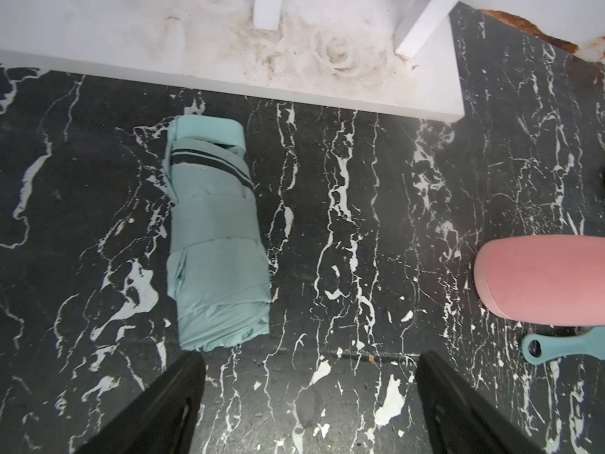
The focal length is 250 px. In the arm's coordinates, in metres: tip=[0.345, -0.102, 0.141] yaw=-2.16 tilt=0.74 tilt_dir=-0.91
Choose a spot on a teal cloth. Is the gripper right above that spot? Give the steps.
Teal cloth: at (218, 278)
Spot straight below the gripper: (270, 320)
Error right in the image: about -0.041 m
Error up in the image: about 0.030 m
Image right, in the arm's axes = (cos(yaw), sin(yaw)) = (cos(-2.16), sin(-2.16)) = (-0.556, -0.831)
Image up, in the arm's axes = (-sin(yaw), cos(yaw)) = (0.831, -0.556)
Move = error right * image right + error up * image up = -0.041 * (-0.556, -0.831) + 0.030 * (0.831, -0.556) = (0.048, 0.017) m
New position = tip + move = (0.345, -0.102) + (0.048, 0.017) = (0.393, -0.085) m
Distance to move = sqrt(0.048^2 + 0.017^2) = 0.051 m
Lined up (within 0.02 m)? 0.051 >= 0.02, so no
